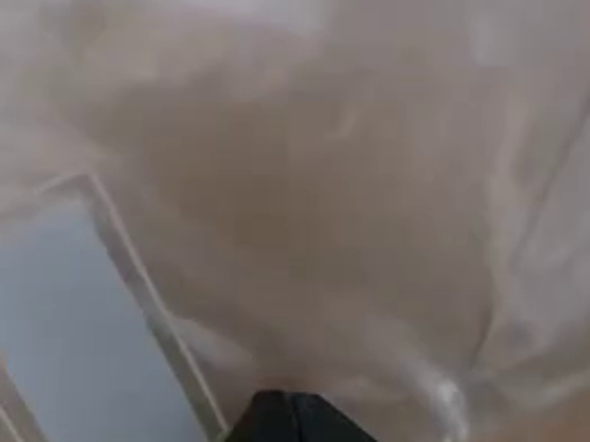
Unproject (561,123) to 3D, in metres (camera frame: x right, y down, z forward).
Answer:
(0.035, -0.013, 0.102)

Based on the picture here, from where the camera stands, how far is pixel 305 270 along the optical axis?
0.321 feet

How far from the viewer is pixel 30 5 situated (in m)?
0.089

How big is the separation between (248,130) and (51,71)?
25 mm

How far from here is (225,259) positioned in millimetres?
96

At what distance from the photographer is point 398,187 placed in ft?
0.323

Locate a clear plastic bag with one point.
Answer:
(239,180)

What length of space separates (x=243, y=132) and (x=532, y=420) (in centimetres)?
5.7

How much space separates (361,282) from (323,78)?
1.06 inches

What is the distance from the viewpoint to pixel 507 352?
0.104m

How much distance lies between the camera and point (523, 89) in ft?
0.331

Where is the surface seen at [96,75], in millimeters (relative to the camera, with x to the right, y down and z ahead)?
(-25, -18, 91)

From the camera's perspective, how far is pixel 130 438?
0.098m

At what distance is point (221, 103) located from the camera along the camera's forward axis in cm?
9.4

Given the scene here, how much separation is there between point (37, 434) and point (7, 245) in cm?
2.6
